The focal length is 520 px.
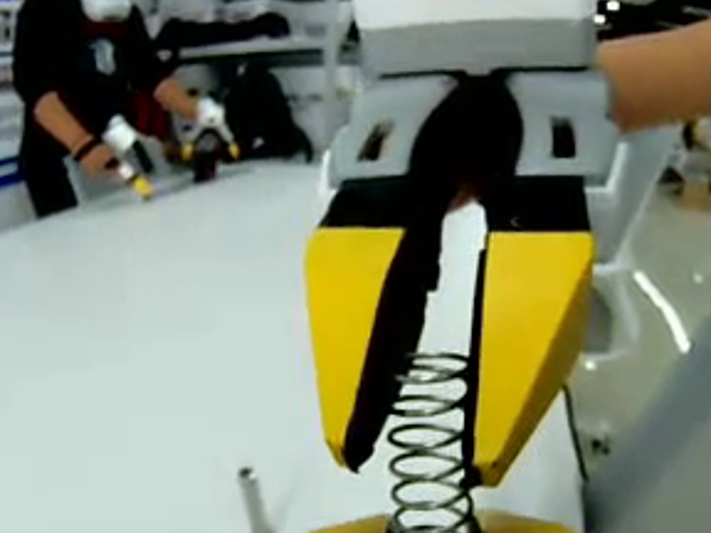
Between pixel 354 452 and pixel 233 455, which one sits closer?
pixel 354 452

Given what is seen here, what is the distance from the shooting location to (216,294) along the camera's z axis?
2.272ft

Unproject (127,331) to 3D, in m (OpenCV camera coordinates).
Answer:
(-0.274, 0.076, 0.581)

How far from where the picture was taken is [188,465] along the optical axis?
0.369 meters

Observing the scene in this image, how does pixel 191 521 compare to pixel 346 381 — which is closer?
pixel 346 381

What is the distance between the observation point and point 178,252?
2.859ft

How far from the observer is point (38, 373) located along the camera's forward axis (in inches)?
18.99

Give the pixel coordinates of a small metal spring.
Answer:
[430,479]

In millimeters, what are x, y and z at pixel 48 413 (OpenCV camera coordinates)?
(-293, 135, 420)

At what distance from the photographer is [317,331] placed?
3.72 inches

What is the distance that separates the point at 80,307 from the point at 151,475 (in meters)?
0.384

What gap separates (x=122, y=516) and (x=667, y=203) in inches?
198.82

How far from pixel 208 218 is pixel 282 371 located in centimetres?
67.1

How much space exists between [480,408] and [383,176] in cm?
6.4

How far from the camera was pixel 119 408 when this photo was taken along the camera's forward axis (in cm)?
43.7

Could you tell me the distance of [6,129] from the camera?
2.026m

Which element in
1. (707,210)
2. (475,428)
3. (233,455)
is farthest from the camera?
(707,210)

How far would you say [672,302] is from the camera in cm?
227.0
